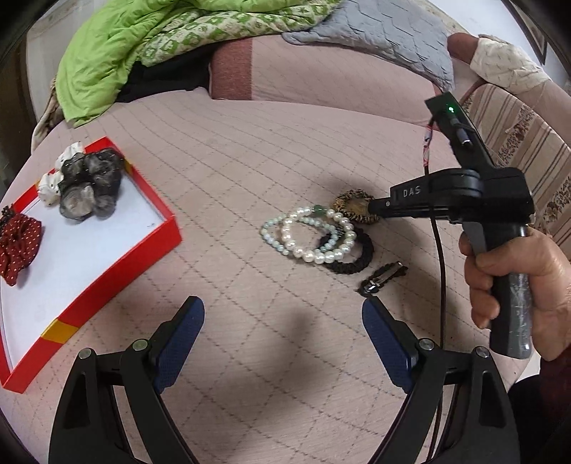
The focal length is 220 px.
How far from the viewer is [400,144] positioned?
0.40m

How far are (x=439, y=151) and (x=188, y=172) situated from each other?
589 millimetres

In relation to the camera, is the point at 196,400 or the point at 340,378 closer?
the point at 196,400

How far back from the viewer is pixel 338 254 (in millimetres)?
181

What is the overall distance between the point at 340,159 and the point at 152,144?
29.1 centimetres

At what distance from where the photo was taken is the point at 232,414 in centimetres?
10.3

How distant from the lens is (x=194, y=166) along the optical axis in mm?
248

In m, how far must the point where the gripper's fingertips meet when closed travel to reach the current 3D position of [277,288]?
0.04

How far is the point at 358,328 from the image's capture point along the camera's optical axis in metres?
0.15

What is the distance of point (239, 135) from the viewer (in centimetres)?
31.1

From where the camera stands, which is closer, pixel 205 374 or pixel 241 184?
pixel 205 374

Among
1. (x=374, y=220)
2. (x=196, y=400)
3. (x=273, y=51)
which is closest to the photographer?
(x=196, y=400)

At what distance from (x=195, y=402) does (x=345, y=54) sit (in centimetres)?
72.0

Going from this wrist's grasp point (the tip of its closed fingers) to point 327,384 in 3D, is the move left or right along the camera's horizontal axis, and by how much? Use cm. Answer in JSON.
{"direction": "right", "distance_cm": 3.0}

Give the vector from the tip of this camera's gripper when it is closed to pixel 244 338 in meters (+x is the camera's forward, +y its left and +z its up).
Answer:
(0.009, 0.027, -0.035)

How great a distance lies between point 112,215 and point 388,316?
246 millimetres

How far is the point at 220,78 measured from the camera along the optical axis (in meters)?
0.42

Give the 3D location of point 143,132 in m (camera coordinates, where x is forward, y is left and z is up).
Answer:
(0.293, 0.245, 0.184)

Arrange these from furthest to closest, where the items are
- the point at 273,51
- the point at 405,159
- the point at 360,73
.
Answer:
1. the point at 360,73
2. the point at 273,51
3. the point at 405,159

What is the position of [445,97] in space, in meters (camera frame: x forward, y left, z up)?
(0.118, -0.136, 0.119)

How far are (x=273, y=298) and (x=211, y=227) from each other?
88mm

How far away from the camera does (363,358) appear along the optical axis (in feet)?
0.45

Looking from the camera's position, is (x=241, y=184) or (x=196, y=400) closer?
(x=196, y=400)

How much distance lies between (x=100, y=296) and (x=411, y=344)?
0.632 ft

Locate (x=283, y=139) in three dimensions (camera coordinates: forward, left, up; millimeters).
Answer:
(317, 0, 153)

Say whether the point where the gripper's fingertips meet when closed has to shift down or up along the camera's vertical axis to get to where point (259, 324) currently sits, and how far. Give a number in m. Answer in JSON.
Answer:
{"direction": "down", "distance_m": 0.027}

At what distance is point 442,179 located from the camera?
114mm
